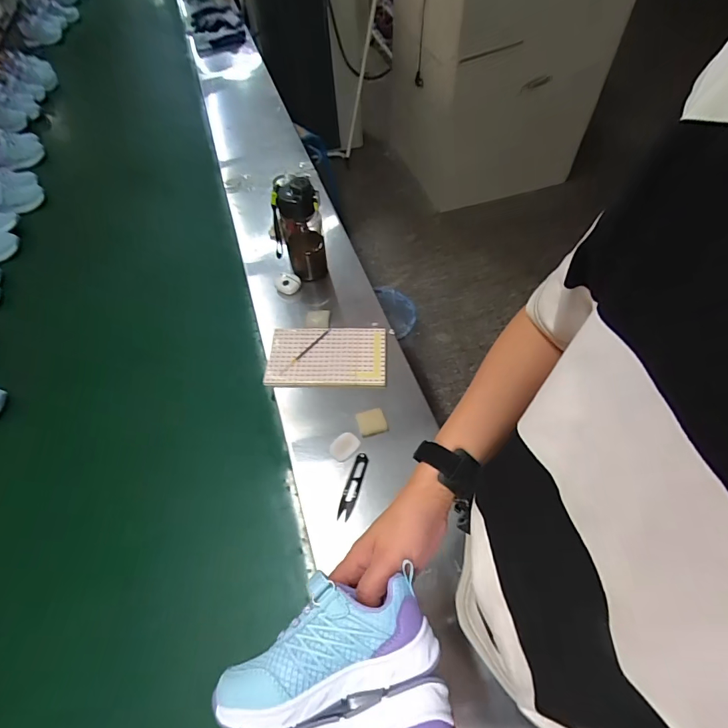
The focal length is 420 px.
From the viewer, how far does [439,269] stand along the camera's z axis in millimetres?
1913

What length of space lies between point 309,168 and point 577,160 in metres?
1.708

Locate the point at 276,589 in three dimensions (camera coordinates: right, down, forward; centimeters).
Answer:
(-12.3, 31.7, 58.2)

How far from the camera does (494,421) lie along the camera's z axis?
36.8cm

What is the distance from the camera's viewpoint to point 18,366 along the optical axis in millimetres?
802

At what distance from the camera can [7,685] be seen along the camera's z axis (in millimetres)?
603

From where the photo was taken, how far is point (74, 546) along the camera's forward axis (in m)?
0.717

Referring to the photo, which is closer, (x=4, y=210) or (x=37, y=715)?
(x=37, y=715)

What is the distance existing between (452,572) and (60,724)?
1.955 ft

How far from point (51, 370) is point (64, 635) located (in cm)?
45.6

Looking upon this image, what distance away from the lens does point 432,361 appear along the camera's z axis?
1637mm

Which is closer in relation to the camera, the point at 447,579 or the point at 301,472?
the point at 447,579

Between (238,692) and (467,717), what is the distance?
0.552 meters

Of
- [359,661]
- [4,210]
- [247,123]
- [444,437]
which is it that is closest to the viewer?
[359,661]

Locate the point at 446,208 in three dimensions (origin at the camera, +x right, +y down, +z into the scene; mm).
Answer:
(442, -836, 2232)

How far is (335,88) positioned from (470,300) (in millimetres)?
1288

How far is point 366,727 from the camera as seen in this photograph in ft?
0.838

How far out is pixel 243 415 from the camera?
79.6 cm

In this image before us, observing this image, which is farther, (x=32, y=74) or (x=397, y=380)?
(x=32, y=74)

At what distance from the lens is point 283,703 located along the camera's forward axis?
263 millimetres

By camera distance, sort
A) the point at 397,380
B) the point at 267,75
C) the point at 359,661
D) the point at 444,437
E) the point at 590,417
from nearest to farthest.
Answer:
the point at 590,417 → the point at 359,661 → the point at 444,437 → the point at 397,380 → the point at 267,75

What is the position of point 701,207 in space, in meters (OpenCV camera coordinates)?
(0.226, -0.105, 0.278)

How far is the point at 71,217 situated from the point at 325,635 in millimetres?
1266
